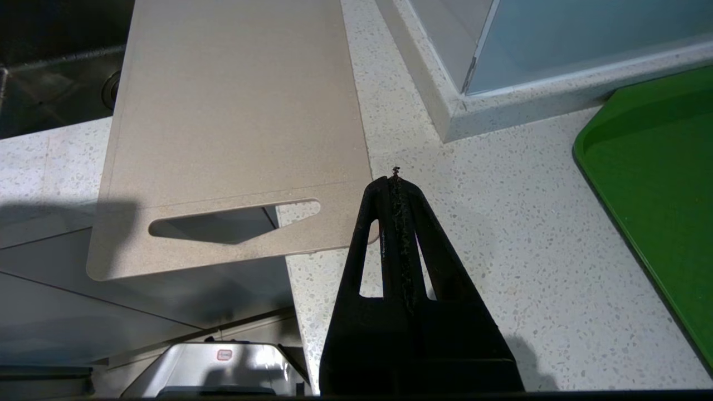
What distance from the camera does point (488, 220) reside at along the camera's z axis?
0.312 metres

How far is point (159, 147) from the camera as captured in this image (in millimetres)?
347

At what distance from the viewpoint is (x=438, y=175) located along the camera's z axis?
33.3 centimetres

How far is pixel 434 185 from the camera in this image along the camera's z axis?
328 mm

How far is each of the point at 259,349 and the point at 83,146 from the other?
2.219 feet

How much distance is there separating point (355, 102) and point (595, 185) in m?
0.236

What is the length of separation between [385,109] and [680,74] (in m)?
0.284

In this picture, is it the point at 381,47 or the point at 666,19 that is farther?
the point at 381,47

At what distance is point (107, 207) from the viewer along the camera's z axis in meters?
0.323

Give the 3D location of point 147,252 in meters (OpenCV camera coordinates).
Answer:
(-0.184, 0.042, 0.310)

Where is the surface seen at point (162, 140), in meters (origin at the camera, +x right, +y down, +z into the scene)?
(-0.193, -0.062, 0.351)

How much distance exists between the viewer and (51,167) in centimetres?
34.5

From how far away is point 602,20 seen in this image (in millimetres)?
275

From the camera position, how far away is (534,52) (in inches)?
11.27

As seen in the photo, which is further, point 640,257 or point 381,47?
point 381,47

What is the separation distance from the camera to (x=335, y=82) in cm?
37.7

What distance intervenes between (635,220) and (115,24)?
850 mm

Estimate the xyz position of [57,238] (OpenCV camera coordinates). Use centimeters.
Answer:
(-28.4, 3.3, 33.5)

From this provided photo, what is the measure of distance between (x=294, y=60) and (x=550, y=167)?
0.283 meters

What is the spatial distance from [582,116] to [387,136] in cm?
19.6
